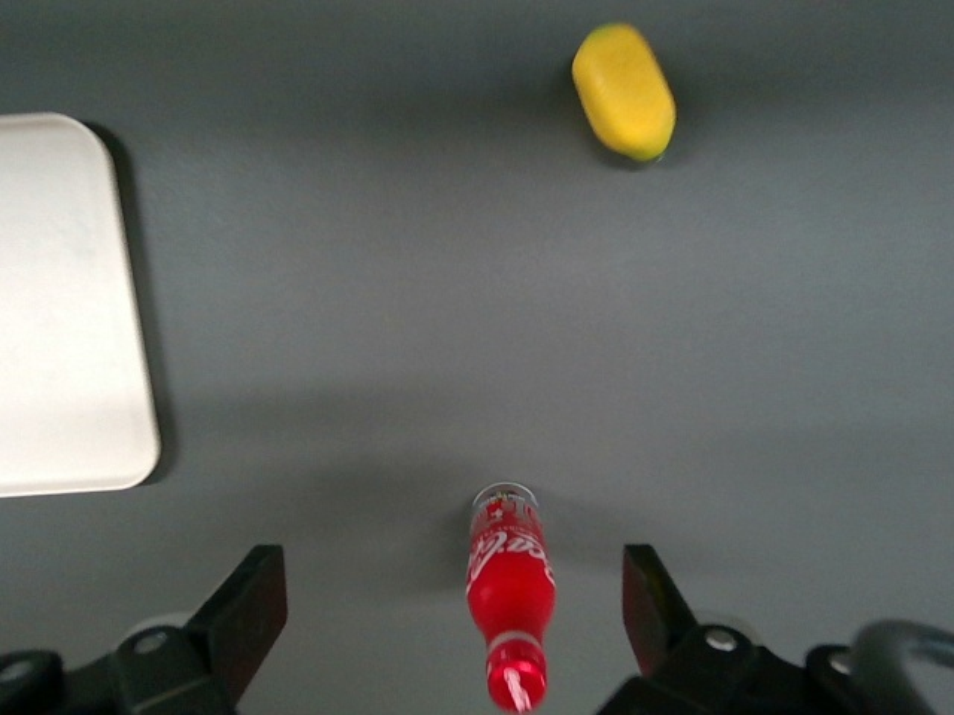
Tell me how far the end effector's fingertips are from the coke bottle.
Roughly 16.3 centimetres
gripper to the tray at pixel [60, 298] move?? left right up down fwd back
Left: 29.8 centimetres; up: 6.3 centimetres; forward: 26.4 centimetres
